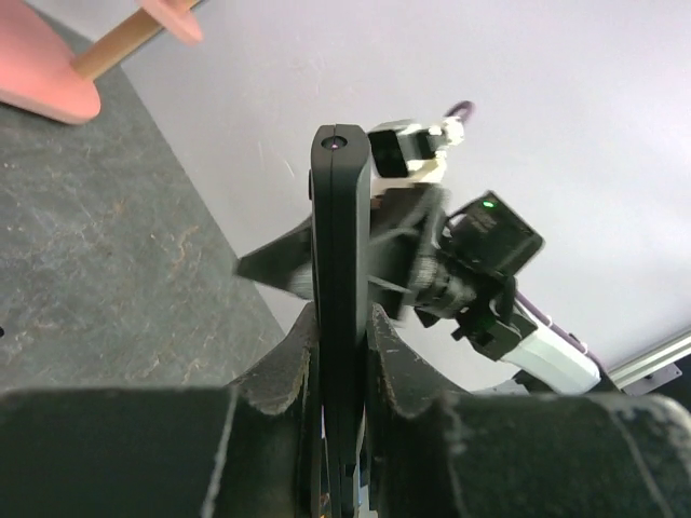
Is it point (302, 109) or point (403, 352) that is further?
point (302, 109)

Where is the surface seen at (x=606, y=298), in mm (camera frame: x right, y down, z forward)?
(483, 73, 798)

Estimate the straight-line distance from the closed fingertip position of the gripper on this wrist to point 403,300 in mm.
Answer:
134

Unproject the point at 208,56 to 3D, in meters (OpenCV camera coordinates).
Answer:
(-0.270, -0.384, 0.792)

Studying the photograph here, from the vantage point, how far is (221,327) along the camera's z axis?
59.3 centimetres

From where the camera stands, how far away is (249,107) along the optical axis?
2.618 feet

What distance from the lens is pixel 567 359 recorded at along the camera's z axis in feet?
1.56

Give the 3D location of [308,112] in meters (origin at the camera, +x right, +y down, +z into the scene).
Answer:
(-0.083, -0.277, 0.795)

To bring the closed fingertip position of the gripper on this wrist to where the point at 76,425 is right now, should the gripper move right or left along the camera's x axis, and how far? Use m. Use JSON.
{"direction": "left", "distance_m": 0.019}

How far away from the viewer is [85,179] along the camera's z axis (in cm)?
48.9

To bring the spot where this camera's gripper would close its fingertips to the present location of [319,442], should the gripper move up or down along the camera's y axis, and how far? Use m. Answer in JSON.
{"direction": "down", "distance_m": 0.027}

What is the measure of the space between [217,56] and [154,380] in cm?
63.1

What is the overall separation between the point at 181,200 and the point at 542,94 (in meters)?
0.66

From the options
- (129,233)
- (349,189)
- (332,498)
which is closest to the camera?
(349,189)

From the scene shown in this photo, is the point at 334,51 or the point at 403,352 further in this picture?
the point at 334,51

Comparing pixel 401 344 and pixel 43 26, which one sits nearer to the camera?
pixel 401 344

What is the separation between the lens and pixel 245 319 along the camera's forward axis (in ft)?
2.21

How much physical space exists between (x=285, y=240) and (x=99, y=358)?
20.6 centimetres

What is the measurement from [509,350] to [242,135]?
62.7cm

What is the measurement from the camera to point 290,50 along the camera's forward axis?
0.78 m

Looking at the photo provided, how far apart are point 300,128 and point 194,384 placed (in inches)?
20.25

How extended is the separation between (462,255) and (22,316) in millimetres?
351

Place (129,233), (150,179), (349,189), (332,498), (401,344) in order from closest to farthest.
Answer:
1. (349,189)
2. (401,344)
3. (332,498)
4. (129,233)
5. (150,179)

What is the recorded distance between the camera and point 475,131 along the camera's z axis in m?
0.78

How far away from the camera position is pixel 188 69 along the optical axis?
0.80 meters

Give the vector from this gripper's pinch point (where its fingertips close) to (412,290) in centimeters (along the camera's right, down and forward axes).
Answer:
(4.2, 0.1, 13.1)

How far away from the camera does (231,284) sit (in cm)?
69.7
